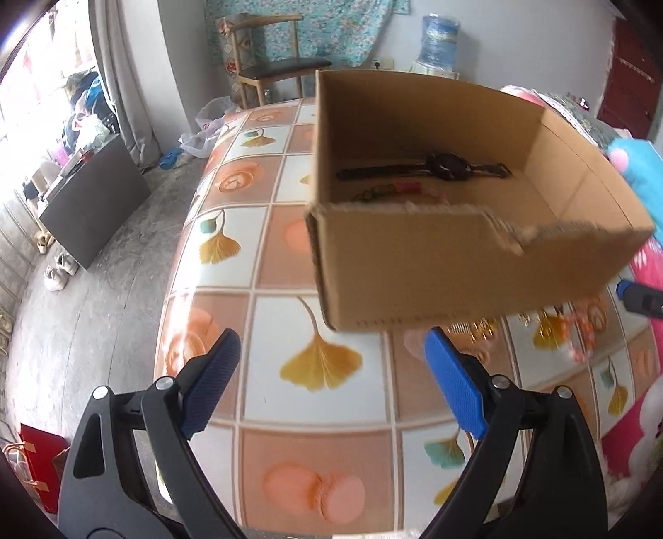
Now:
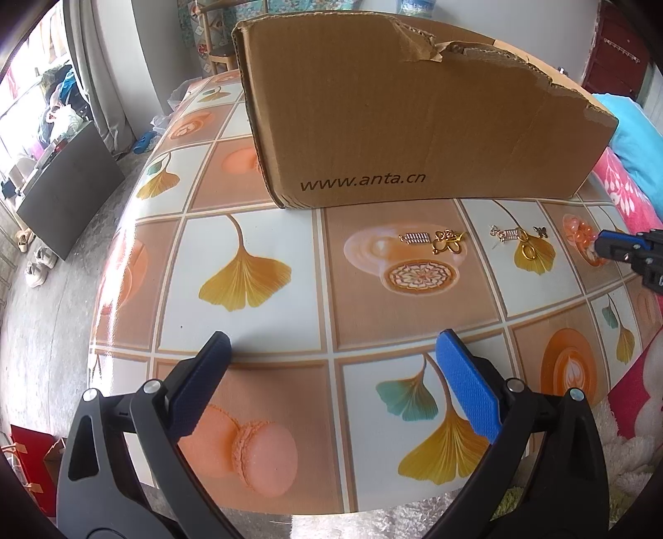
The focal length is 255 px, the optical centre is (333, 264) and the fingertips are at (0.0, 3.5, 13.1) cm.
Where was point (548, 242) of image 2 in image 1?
[563, 321]
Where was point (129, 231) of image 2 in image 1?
[191, 296]
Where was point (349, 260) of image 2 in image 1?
[407, 349]
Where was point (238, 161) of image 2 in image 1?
[299, 235]
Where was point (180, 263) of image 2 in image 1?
[256, 342]
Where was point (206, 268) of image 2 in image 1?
[284, 351]
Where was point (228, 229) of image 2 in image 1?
[301, 312]
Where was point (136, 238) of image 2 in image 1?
[202, 307]
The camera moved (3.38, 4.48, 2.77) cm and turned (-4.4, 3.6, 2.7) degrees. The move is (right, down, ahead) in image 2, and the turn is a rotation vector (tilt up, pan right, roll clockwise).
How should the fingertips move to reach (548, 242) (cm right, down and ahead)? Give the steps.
Match in image 1: (563, 321)
Lens distortion: too large to triangulate
Depth by eye ≈ 14.7 cm
Right of the camera ≈ 16.9 cm
Down from the camera ≈ -1.7 cm
From the fingertips = (right, down, depth) - fingertips = (16.9, -1.7, 14.7) - (0.0, 3.5, 13.1) = (16.9, -5.2, 1.6) cm
Would the fingertips close on that exact spot? no
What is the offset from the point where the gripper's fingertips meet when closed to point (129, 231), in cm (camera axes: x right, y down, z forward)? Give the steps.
Match in image 1: (191, 296)
Lens distortion: too large to triangulate
Depth by eye ≈ 15.2 cm
Right of the camera ≈ -16.0 cm
Down from the camera ≈ -2.6 cm
From the fingertips = (right, down, depth) - fingertips = (-16.0, -2.6, 15.2) - (0.0, 3.5, 13.1) = (-16.0, -6.1, 2.1) cm
Would the fingertips close on that exact spot? no
